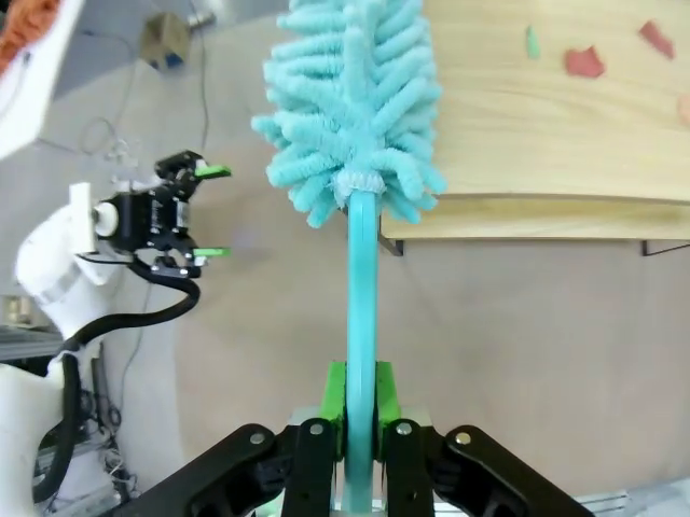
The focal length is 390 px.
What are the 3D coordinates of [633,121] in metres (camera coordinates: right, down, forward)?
(0.175, -0.088, 0.172)

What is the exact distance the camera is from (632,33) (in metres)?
0.168

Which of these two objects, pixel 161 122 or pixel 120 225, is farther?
pixel 161 122

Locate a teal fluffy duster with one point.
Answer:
[350,97]

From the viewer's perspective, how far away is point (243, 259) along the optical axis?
0.672m

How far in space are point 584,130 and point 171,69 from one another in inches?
35.08

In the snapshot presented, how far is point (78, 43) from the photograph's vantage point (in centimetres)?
102.0

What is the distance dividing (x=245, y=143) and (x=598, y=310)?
642 mm

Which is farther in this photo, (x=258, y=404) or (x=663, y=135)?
(x=258, y=404)

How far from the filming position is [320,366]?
1.988 ft

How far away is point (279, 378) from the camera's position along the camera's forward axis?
2.085 feet

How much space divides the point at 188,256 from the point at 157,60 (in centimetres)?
64.0

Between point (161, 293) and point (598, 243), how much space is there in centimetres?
78.3

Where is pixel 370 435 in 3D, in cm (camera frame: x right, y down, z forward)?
(1.1, 5.2, 11.7)

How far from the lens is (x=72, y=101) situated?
0.968 meters

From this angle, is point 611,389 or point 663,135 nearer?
point 663,135

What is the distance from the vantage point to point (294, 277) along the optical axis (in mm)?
632

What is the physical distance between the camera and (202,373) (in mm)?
700
